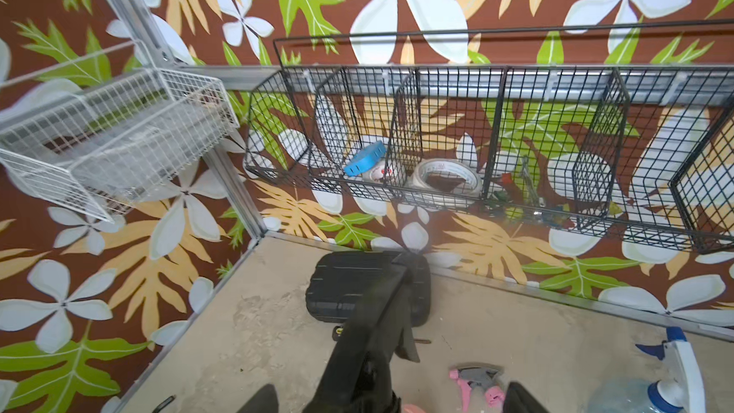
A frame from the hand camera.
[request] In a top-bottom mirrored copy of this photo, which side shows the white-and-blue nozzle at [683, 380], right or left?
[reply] right
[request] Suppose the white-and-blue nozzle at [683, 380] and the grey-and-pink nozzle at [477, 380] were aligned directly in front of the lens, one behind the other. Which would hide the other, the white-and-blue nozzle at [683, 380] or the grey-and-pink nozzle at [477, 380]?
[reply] the white-and-blue nozzle
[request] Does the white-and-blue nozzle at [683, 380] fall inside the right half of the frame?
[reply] yes
